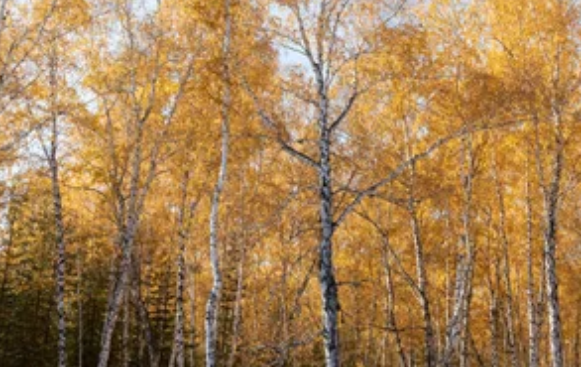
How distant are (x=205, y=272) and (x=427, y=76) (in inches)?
498

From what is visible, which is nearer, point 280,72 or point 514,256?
point 280,72

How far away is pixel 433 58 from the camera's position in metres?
13.9

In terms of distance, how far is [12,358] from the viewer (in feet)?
78.0

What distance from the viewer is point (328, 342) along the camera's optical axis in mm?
10564

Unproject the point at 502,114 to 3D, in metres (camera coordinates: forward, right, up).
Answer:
(11.98, 3.63, 1.18)

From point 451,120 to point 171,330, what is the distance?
51.3ft

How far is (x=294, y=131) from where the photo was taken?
18.4 meters

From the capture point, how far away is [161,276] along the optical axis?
26.0 m

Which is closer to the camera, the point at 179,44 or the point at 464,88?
the point at 464,88

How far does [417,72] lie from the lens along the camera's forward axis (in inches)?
474

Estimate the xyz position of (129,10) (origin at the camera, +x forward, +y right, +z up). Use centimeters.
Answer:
(1662, -352, 386)

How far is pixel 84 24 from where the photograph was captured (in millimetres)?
15460

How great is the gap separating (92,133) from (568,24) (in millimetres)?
10771

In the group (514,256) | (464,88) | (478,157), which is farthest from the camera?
(514,256)

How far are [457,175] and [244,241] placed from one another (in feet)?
16.2

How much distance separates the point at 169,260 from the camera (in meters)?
23.3

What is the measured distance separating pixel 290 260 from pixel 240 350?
2646 mm

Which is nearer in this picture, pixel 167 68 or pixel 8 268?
pixel 167 68

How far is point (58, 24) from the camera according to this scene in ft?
50.2

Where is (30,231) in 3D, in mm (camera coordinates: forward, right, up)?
(24097, -7932, -1429)

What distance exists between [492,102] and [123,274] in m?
8.08

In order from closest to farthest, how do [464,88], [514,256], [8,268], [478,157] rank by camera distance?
[464,88], [478,157], [514,256], [8,268]
